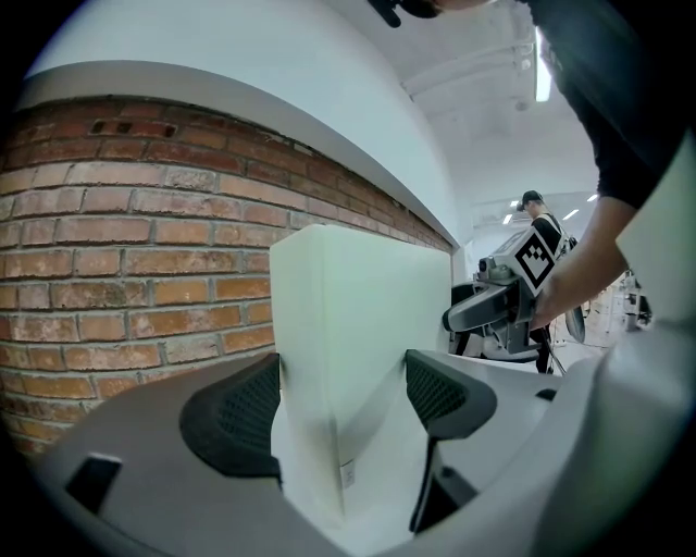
Looking at this photo, what's the depth of point (362, 379)? In millimetres, please. Roughly is fine. Say it as you would aloud.
=> Seventy-one millimetres
Compare the depth of point (311, 131) and point (481, 244); which is closer to the camera?
=> Point (311, 131)
Say the depth of point (493, 268). In millimetres, please. Roughly is fine. Say it as you would aloud.
=> One hundred ninety millimetres
In the actual world, point (311, 131) is how far from point (351, 391)? In millimetres, please. Roughly is fine. Say it as you would aloud.
=> Five hundred thirty millimetres
From point (425, 148), how far is point (481, 244)? In millimetres, please. Roughly is fine. Say it as you would aloud.
=> Four thousand two hundred forty-five millimetres
In this picture, how far from the camera is point (425, 148)? In millimetres, please. Roughly is fine. Say it as you would aloud.
=> One thousand one hundred five millimetres
need distance point (493, 268) to point (362, 379)
In millimetres, please. Roughly is fine. Say it as you would aloud.
=> Two hundred forty-three millimetres
Estimate depth: point (351, 391). In millimetres, please. Roughly is fine. Say it as you would aloud.
=> Sixty-seven millimetres
